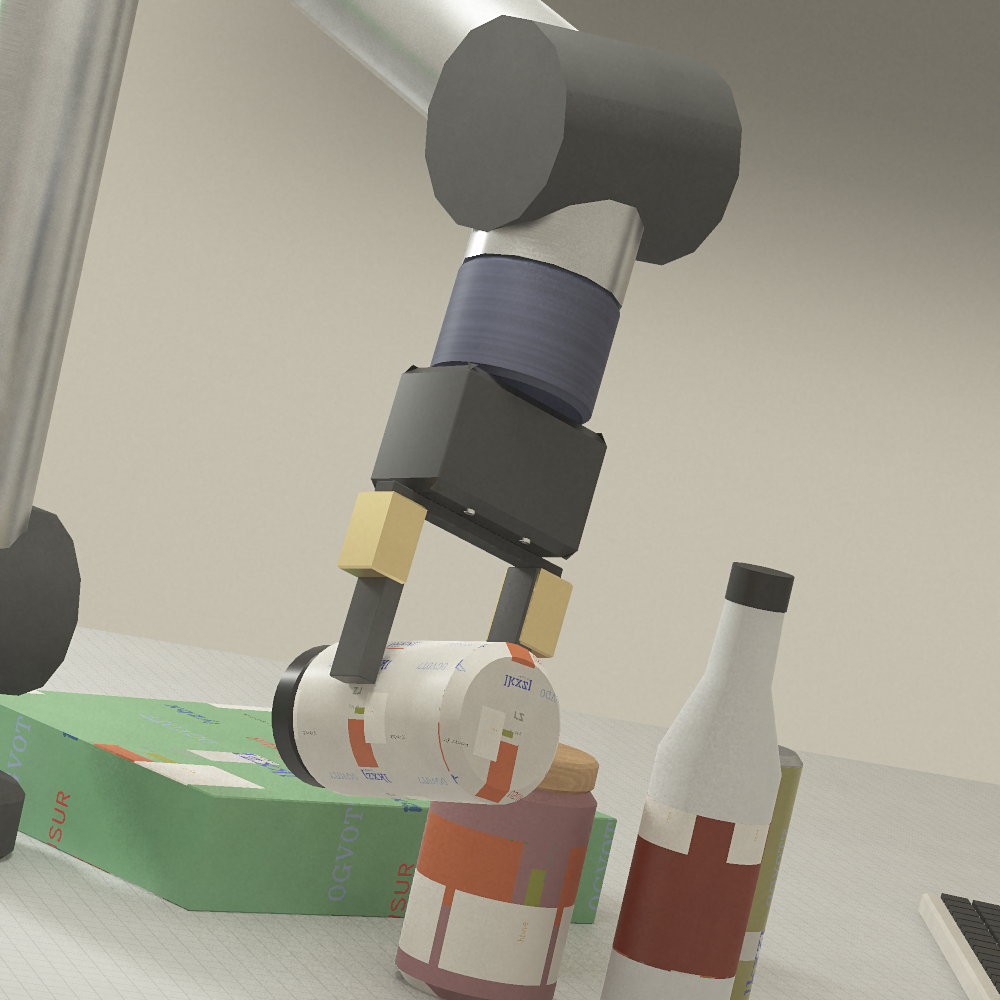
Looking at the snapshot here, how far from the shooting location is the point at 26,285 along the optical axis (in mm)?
2093

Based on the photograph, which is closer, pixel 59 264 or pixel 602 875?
pixel 59 264

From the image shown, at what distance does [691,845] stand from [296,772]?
0.237 meters

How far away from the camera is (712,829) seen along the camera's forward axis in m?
2.023

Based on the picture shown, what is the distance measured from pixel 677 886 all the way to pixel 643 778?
826mm

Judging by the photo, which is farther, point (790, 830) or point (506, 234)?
point (790, 830)

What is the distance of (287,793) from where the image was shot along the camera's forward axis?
2.166 m

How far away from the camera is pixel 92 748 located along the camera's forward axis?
2.185 metres

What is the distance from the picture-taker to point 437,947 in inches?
80.62

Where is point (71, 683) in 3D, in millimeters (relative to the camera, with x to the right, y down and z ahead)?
(-269, 115, 2721)

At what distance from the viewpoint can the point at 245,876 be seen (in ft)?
7.022

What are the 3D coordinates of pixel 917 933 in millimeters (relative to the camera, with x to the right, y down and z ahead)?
(241, 250, 2507)

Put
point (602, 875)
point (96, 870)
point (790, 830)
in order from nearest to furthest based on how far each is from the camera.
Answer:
point (96, 870), point (602, 875), point (790, 830)

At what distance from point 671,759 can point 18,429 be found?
358 millimetres

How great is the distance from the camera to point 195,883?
211.9cm

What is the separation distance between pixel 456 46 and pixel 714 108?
0.117 meters

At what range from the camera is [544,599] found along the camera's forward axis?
6.170ft
